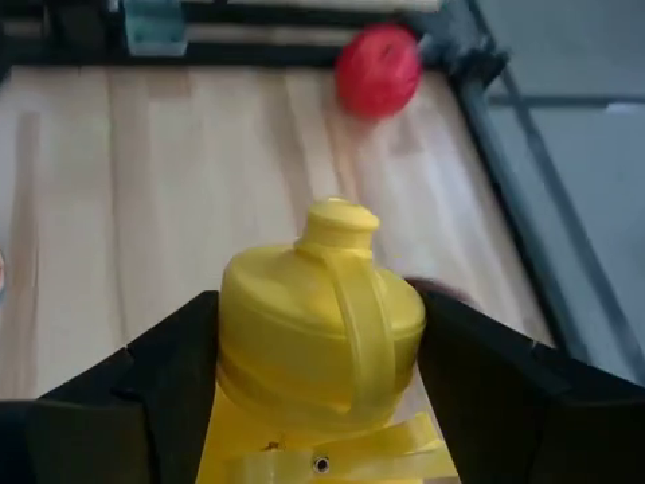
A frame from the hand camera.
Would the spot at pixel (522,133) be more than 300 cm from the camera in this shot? no
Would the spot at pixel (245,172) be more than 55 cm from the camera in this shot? no
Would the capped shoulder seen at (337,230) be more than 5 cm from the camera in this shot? yes
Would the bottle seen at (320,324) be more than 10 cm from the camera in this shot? no
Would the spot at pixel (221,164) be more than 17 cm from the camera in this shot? yes
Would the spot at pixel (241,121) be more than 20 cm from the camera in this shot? yes
